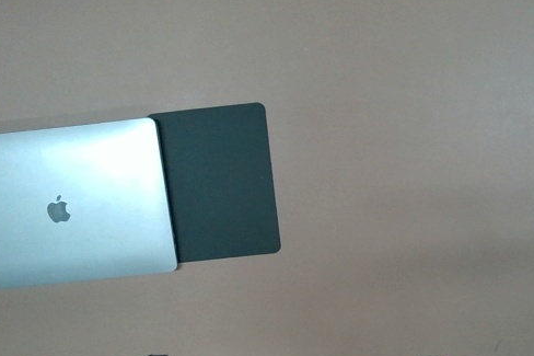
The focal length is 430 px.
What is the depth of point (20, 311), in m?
0.603
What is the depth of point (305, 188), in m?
0.588
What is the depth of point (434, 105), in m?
0.577
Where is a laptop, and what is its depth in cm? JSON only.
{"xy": [68, 205], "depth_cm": 57.2}
